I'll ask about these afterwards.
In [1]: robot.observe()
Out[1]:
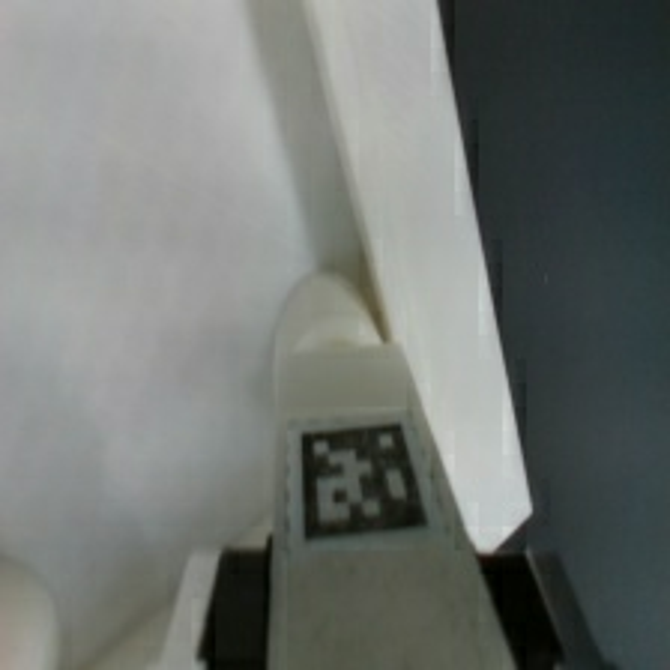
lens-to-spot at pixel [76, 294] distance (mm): 136
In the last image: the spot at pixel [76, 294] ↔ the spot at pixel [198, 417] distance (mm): 40
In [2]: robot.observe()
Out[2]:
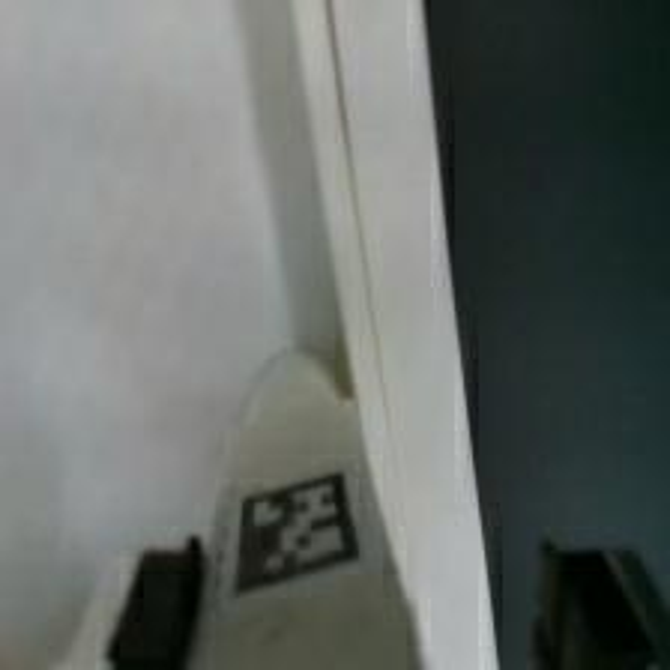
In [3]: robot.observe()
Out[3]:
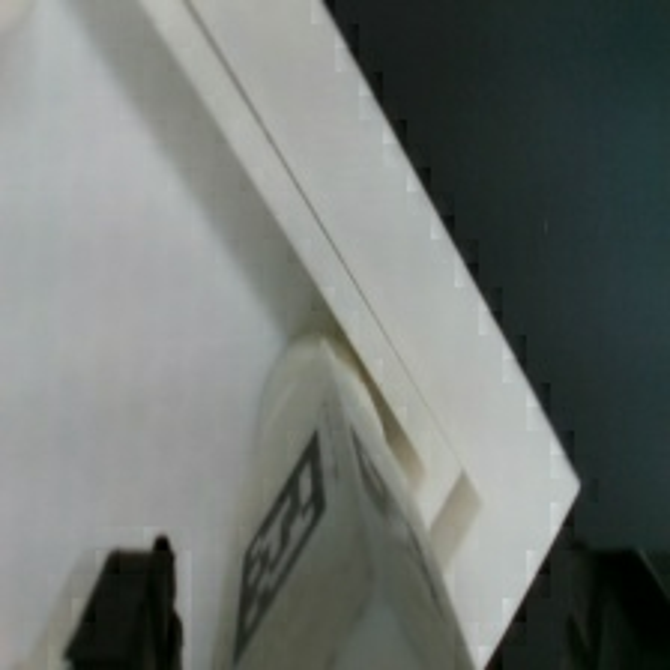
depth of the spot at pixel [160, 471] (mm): 136
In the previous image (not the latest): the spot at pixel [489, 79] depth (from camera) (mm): 141
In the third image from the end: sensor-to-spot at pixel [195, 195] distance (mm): 136
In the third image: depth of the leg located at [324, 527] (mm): 69
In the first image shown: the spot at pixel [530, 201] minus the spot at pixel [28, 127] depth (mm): 28
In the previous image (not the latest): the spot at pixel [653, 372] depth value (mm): 160
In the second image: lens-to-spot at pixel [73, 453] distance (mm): 140
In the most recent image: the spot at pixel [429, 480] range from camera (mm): 119
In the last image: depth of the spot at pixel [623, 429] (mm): 157
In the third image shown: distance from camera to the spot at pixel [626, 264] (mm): 150
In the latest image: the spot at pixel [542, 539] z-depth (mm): 126
